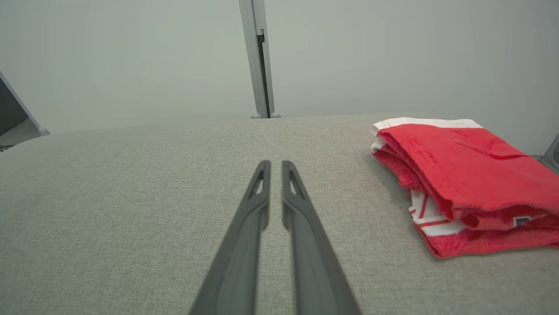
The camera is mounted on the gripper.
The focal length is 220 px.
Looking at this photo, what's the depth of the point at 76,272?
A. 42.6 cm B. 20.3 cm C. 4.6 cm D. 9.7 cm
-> B
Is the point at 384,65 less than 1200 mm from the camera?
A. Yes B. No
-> A
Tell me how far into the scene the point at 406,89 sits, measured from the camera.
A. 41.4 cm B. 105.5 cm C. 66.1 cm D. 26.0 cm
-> C
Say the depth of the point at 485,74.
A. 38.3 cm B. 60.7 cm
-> B
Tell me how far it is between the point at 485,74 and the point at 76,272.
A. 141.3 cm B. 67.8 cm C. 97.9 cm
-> C
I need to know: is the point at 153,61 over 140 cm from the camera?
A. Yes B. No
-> B
